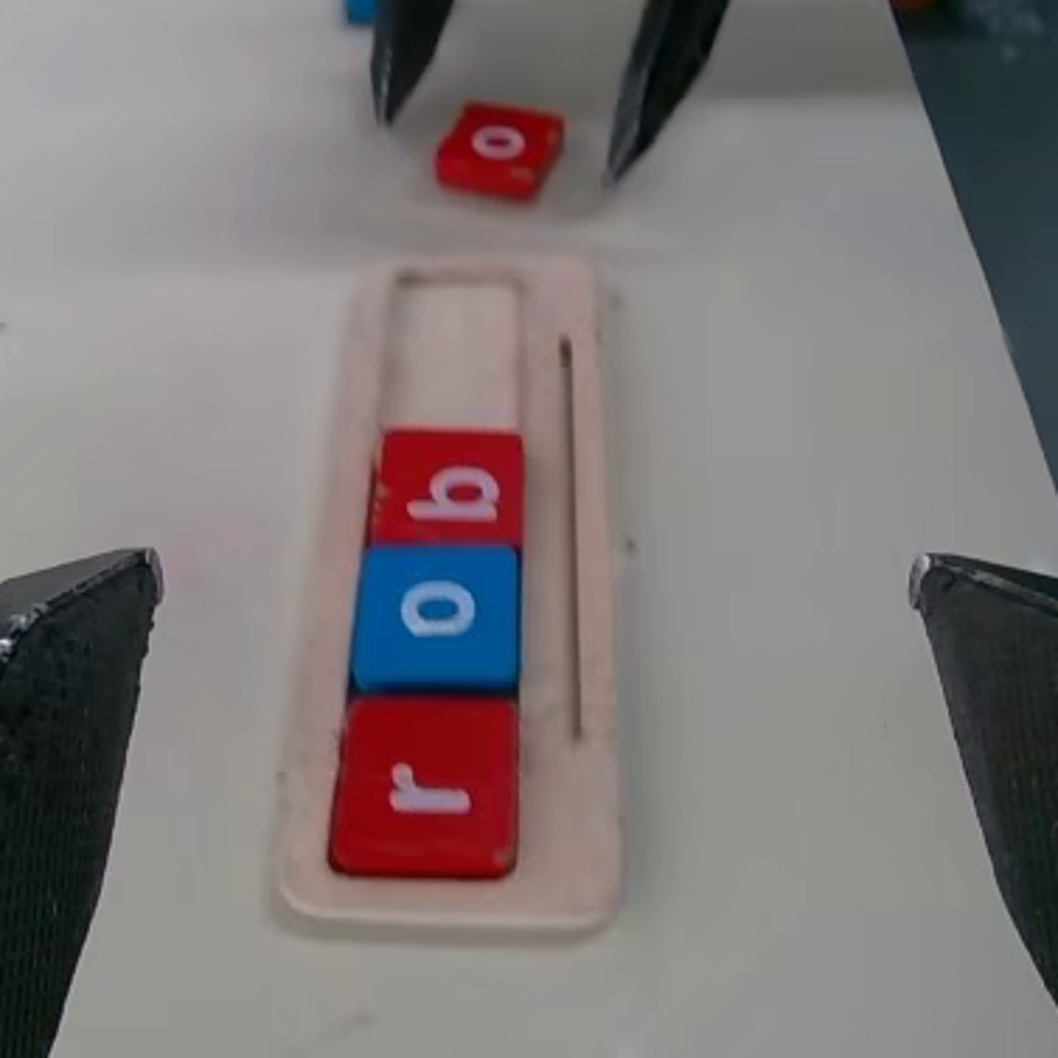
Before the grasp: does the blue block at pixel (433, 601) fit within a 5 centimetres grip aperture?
yes

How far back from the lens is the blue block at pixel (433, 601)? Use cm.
21.2

